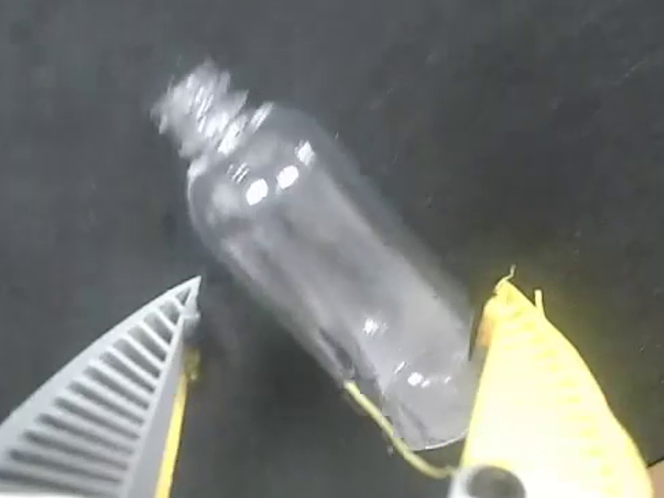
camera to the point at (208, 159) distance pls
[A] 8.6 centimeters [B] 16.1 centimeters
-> [B]
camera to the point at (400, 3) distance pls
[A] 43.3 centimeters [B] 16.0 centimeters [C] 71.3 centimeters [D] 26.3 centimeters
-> [B]
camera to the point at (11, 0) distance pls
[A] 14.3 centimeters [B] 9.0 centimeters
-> [A]
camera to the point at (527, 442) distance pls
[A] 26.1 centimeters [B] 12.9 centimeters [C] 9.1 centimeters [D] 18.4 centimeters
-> [C]
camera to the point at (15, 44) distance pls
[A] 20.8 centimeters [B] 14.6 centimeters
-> [B]
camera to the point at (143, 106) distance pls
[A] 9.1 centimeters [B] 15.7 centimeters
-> [B]
